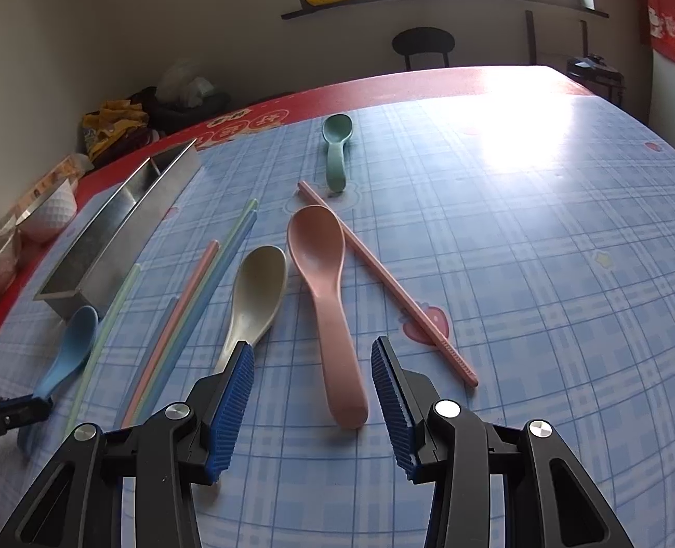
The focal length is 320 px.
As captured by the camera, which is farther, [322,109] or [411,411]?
[322,109]

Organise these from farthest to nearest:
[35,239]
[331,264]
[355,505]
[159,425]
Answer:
1. [35,239]
2. [331,264]
3. [355,505]
4. [159,425]

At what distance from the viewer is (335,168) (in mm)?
271

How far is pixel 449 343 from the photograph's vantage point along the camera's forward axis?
148mm

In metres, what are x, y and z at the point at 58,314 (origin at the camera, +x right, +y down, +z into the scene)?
(-0.282, 0.042, 0.235)

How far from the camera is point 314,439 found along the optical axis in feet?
0.436

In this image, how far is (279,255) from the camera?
195 mm

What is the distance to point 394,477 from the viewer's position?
114 millimetres

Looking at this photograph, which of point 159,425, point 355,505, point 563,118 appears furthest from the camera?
point 563,118

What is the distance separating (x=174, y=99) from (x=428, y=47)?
987 mm

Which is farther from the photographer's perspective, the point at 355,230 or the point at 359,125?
the point at 359,125

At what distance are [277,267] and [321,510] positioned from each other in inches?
5.36

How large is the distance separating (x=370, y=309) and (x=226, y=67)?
4.429 feet

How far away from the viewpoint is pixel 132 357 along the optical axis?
0.188m

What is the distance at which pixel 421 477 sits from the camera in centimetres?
6.3

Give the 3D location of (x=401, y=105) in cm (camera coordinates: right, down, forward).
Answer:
(9.2, -23.1, 39.6)

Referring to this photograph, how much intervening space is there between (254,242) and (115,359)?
14.4 cm

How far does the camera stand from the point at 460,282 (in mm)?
176

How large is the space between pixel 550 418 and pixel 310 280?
0.484ft

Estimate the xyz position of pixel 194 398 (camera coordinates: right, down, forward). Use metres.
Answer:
(-0.040, 0.035, 0.080)

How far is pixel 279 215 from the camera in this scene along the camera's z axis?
0.265 meters

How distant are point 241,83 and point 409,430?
1420 mm

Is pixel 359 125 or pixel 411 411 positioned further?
pixel 359 125
